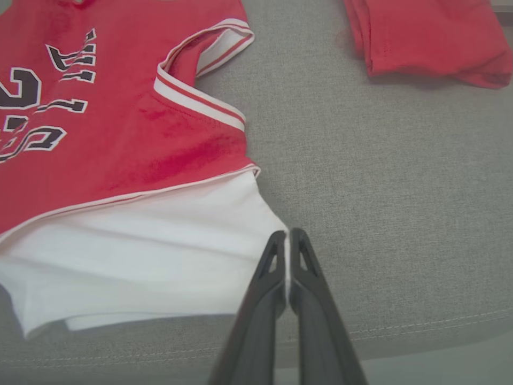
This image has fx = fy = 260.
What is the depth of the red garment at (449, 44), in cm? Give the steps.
Real size ≈ 14.0 cm
Endpoints: (355, 44), (507, 44)
Size in pixels = 507 − 355 = 152 px
Depth = focal length × real size ÷ size in pixels = 260 × 14.0 ÷ 152 = 23.9 cm
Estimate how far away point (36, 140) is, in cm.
18.3
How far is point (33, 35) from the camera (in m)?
0.236
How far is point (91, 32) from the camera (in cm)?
24.0
